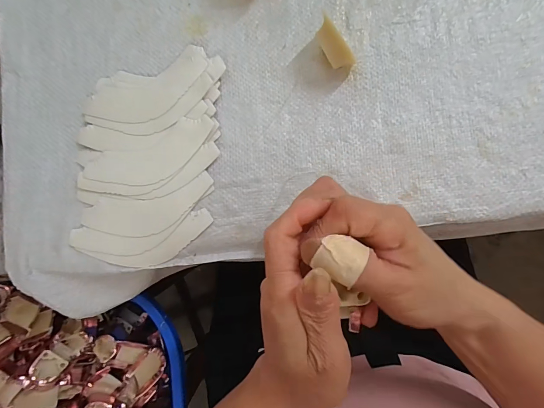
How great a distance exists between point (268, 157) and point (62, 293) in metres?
0.22

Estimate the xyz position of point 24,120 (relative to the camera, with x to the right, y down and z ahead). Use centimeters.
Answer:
(-22.6, -7.6, 29.3)

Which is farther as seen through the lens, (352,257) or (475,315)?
(475,315)

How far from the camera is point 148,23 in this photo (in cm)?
29.7

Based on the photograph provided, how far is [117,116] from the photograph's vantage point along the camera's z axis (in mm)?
285

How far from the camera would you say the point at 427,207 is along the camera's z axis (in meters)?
0.26

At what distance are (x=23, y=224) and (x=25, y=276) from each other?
0.04 m

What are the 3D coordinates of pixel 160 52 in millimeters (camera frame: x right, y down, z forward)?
(-101, -138, 293)

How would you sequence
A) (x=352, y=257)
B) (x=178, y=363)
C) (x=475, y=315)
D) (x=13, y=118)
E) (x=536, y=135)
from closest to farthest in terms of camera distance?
(x=352, y=257) → (x=475, y=315) → (x=536, y=135) → (x=13, y=118) → (x=178, y=363)

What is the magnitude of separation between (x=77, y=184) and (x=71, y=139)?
4.5 cm

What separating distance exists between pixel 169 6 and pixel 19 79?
0.16 m

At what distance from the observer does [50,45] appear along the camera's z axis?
0.987ft

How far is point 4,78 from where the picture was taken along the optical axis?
301 millimetres

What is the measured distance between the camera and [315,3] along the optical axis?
0.28 meters

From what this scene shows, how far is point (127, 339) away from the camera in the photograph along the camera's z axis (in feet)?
1.36

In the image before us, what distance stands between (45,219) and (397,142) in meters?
0.31

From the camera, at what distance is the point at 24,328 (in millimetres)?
341

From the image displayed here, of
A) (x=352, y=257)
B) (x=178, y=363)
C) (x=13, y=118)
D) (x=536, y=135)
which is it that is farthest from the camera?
(x=178, y=363)

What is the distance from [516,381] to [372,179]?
0.530 feet

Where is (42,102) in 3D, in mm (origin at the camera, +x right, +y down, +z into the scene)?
(-211, -93, 295)

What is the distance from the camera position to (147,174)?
0.28 m

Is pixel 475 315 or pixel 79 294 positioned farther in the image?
pixel 79 294
